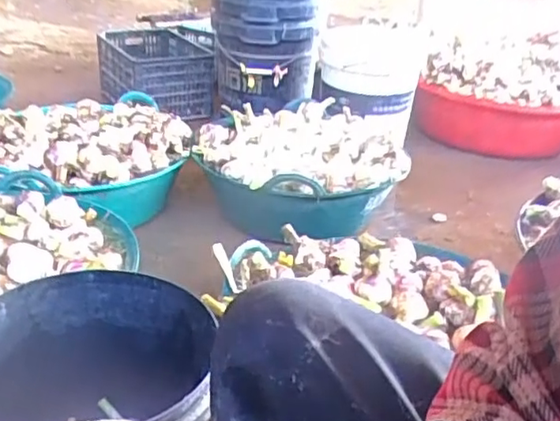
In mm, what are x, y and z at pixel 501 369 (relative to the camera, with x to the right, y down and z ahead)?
(111, 80, 300)

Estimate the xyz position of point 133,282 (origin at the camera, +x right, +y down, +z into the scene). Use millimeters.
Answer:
(-191, 94, 766)

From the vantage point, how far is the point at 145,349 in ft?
2.671

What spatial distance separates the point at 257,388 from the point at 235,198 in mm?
903

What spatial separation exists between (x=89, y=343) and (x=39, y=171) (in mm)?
570

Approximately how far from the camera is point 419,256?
3.494 feet

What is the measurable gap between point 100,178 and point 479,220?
98.8cm

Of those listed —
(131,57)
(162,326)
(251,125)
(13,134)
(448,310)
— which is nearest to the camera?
(162,326)

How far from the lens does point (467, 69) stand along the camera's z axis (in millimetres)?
2098

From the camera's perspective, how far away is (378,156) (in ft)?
4.889

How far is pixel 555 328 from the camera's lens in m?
0.295

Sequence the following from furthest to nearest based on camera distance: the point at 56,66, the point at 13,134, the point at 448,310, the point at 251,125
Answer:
the point at 56,66
the point at 251,125
the point at 13,134
the point at 448,310

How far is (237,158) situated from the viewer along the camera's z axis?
4.585ft

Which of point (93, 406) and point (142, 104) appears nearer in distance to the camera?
point (93, 406)

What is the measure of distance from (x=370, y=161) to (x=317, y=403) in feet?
3.600

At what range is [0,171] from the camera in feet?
3.988

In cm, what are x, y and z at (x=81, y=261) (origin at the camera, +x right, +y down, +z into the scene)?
(-33.5, 8.6, 99.3)

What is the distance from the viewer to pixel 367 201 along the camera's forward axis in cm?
139.4

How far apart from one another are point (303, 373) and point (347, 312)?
2.36 inches

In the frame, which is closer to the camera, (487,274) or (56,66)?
(487,274)

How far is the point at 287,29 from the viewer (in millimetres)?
1861

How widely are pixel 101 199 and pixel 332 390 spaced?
1018 millimetres
